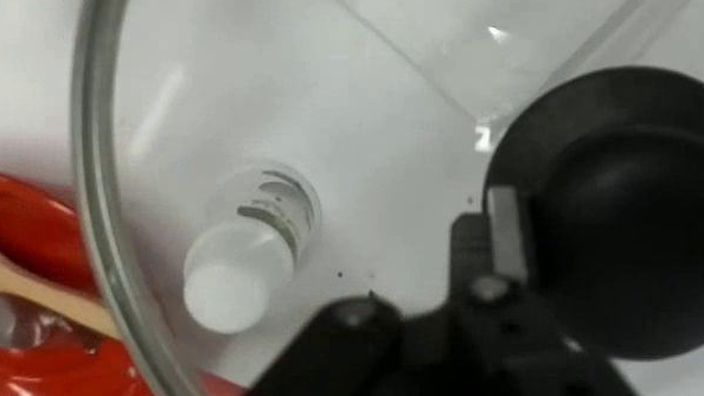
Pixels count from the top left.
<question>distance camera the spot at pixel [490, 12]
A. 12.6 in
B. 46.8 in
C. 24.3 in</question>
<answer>A</answer>
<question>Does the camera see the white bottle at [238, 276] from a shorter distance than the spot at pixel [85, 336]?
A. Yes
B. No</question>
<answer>A</answer>
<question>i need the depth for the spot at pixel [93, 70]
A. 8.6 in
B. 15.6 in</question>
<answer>A</answer>
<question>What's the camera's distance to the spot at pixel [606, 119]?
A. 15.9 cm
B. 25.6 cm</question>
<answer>A</answer>
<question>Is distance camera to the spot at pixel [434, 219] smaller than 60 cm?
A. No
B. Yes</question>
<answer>B</answer>
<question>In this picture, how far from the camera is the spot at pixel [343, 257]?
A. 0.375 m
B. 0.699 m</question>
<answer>A</answer>
